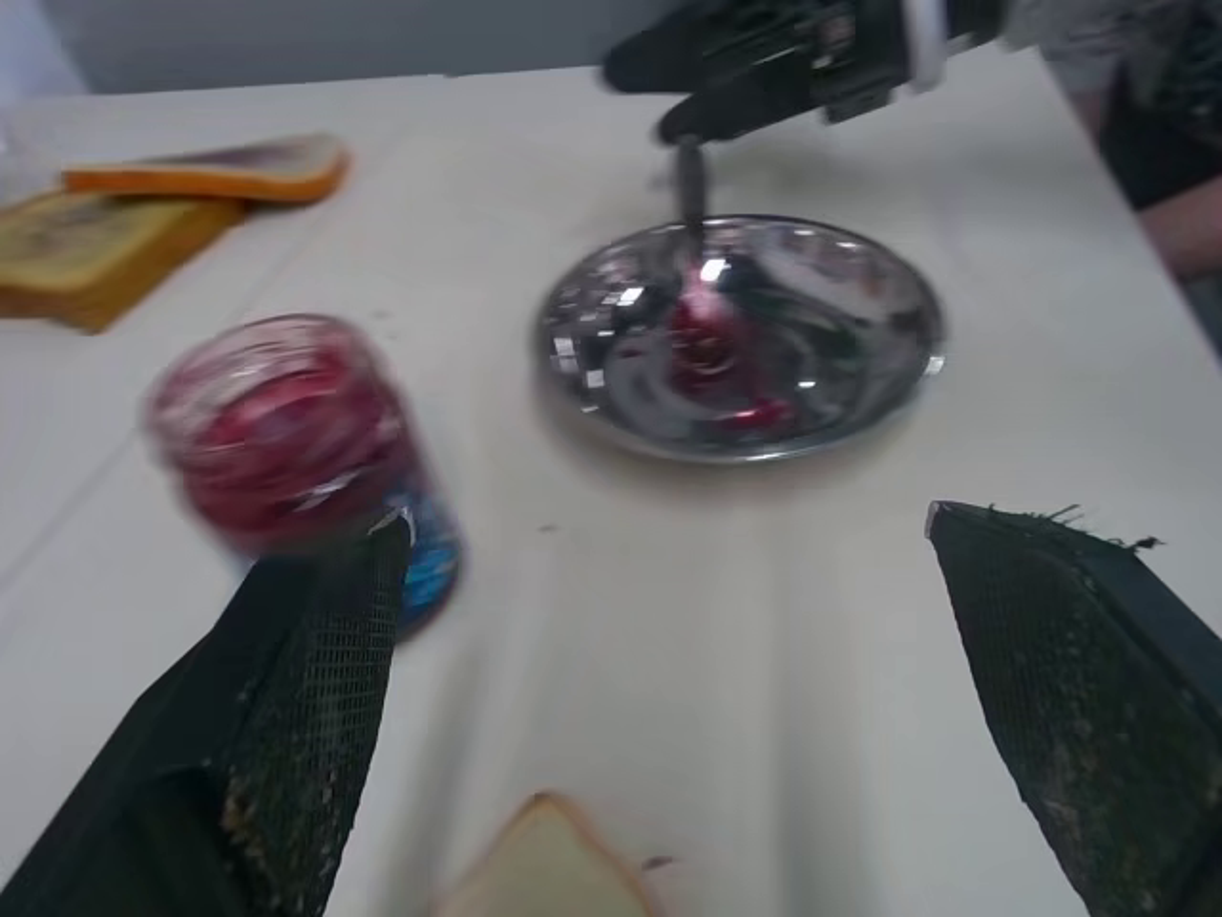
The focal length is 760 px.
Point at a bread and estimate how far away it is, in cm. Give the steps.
Location: (291, 170)
Edges: (109, 193), (346, 163)
Size in pixels = √((346 - 109)² + (193 - 163)²) = 239 px
True size ≈ 12.5 cm
Distance from the camera = focal length · true size / size in pixels = 760 · 12.5 / 239 = 39.7 cm
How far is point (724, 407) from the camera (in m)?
0.261
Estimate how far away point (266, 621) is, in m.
0.068
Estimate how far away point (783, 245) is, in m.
0.286
